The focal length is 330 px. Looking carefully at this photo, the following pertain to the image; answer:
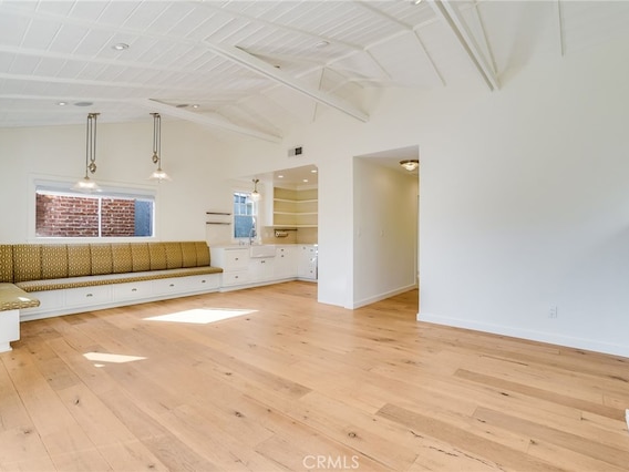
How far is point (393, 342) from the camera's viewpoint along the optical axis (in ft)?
11.5

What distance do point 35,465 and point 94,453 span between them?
0.81 ft

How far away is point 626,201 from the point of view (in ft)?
10.4

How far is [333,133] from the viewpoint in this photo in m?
5.25

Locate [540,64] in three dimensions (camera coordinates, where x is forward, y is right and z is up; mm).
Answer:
(3539, 2386, 1803)

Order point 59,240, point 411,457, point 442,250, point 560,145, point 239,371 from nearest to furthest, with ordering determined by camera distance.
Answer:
point 411,457
point 239,371
point 560,145
point 442,250
point 59,240

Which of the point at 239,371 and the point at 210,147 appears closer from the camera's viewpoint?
the point at 239,371

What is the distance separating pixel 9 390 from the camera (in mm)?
2375

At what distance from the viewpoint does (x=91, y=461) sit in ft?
5.38

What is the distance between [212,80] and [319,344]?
3239mm

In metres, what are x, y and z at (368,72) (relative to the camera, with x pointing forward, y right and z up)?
(4.15, 0.67, 2.04)

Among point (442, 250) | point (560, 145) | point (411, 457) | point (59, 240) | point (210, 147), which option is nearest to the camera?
point (411, 457)

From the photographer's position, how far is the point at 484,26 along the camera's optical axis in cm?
326

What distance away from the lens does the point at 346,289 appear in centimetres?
512

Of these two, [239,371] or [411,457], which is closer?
[411,457]

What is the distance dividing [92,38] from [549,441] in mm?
4027

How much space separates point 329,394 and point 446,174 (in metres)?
3.07

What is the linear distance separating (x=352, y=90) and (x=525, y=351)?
3.85m

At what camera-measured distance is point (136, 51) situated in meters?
2.81

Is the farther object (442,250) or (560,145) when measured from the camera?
(442,250)

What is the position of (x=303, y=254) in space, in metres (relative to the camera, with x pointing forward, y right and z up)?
(7.98, -0.26, -0.44)

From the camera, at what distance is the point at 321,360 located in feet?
9.88

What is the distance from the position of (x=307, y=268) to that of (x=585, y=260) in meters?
5.43
